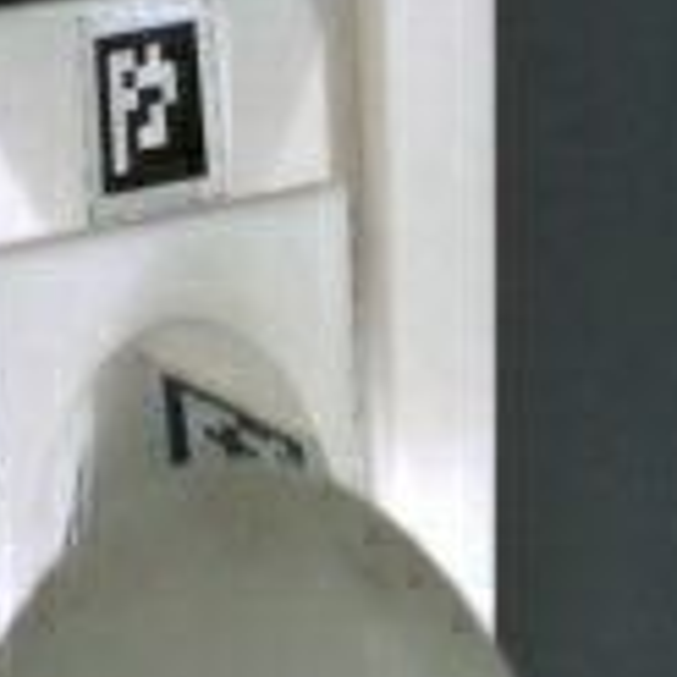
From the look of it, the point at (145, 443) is 12.0 cm from the camera.
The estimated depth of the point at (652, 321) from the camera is 21.7 cm.
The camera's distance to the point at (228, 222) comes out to 12.5 cm.
